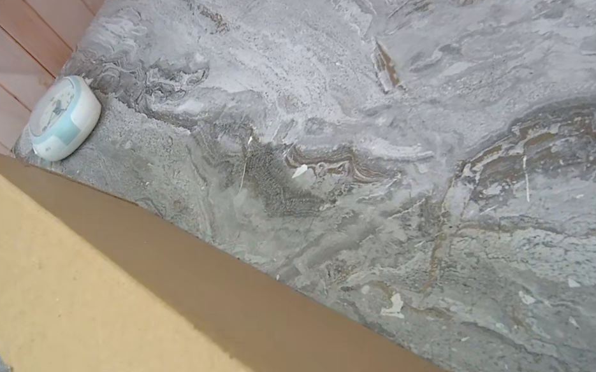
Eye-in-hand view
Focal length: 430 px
The point at (435,20) — depth? 0.347 m
depth of the point at (568,170) 0.253 m
How far off is the point at (389,122) from whoever took this picture? 0.315 m
what is distance between the point at (389,122) and the point at (556,161) 0.097 m
